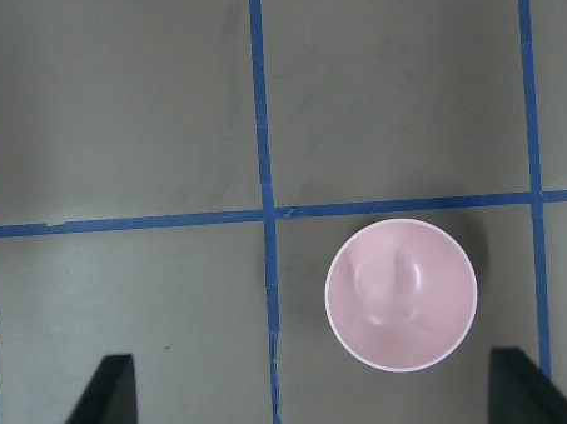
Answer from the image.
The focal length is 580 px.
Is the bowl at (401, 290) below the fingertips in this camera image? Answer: no
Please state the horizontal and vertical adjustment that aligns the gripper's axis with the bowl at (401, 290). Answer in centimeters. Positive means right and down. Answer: (10.4, 9.6)
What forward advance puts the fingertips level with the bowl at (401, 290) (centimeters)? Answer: 34.0
